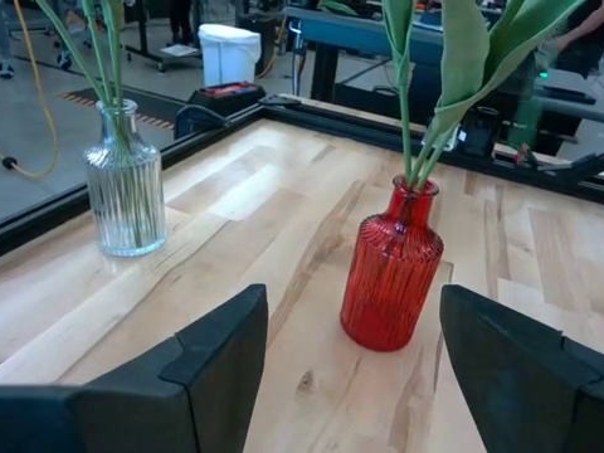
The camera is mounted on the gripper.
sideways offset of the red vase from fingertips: 1.6 in to the right
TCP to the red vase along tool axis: 5.8 in
